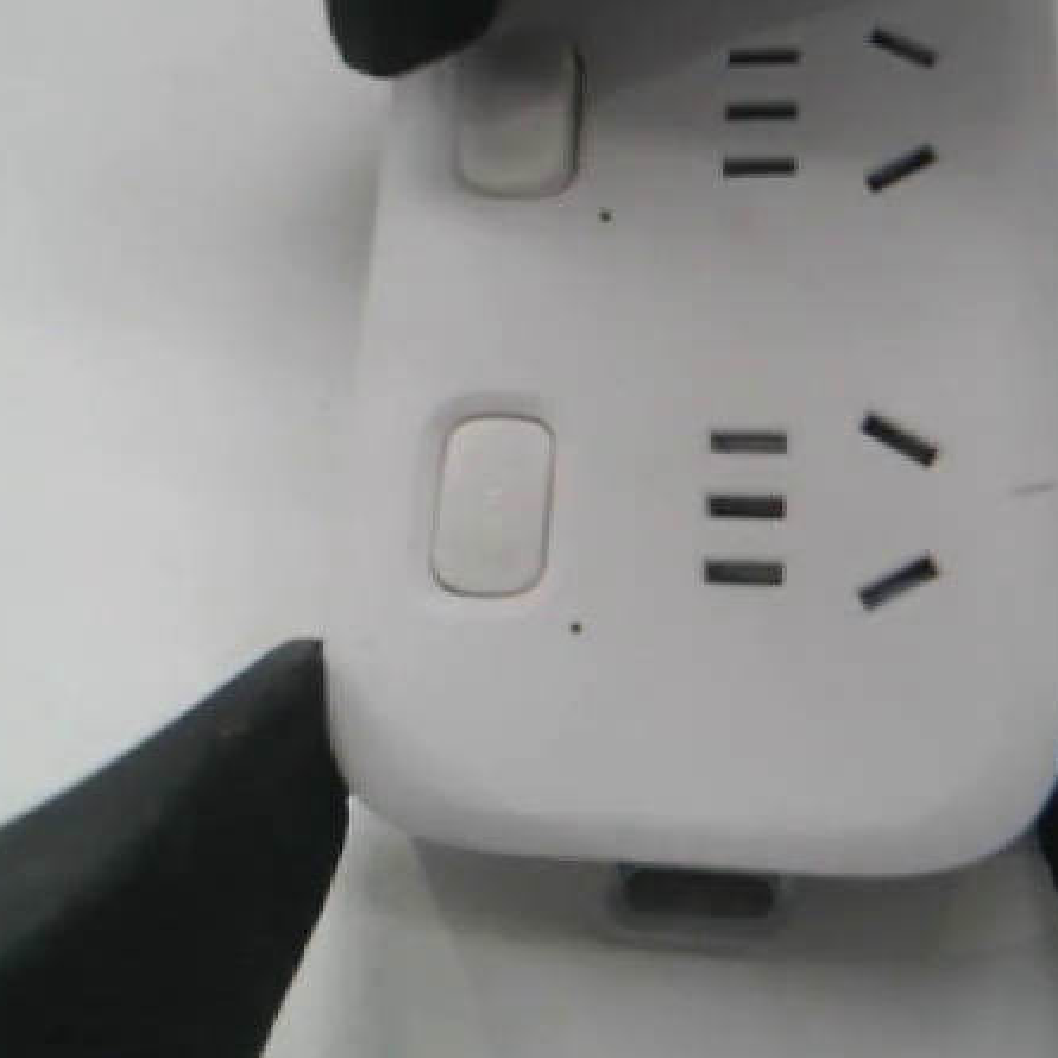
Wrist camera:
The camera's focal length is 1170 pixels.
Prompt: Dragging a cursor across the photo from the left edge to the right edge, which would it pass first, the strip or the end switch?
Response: the end switch

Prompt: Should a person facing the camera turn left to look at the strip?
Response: yes

